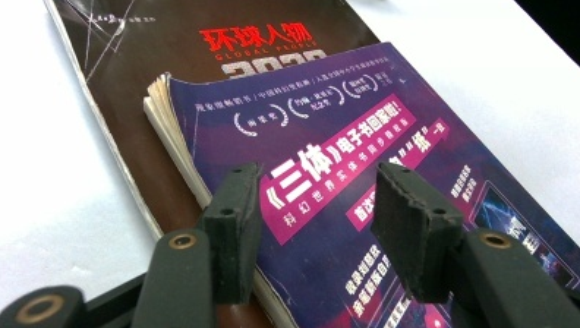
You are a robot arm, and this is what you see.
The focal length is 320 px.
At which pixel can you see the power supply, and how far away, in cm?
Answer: There isn't a power supply in this view.
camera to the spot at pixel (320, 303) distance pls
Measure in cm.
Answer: 11.5 cm.
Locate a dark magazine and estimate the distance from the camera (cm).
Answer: (202, 47), 17.8 cm
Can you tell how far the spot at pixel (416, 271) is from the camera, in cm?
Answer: About 7.6 cm.
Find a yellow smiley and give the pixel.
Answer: I don't see the yellow smiley anywhere in the frame.
